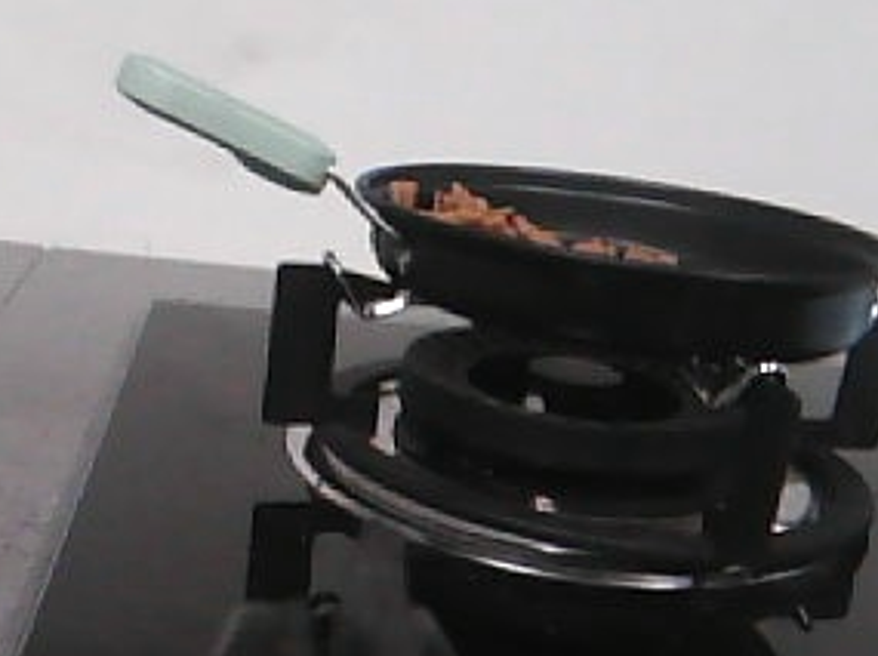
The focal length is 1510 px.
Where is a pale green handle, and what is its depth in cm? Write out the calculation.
Location: (272, 146)
Opposite edges: (120, 71), (327, 175)
Apparent span = √((327 - 120)² + (175 - 71)²) = 232 px
Actual span ≈ 6.2 cm
Distance = focal length · actual span / apparent span = 1510 · 6.2 / 232 = 40.4 cm
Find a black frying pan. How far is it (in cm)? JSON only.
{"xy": [765, 281], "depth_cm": 38.4}
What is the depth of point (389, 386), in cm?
47.8
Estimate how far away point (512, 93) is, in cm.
72.3
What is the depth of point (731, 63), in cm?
72.1
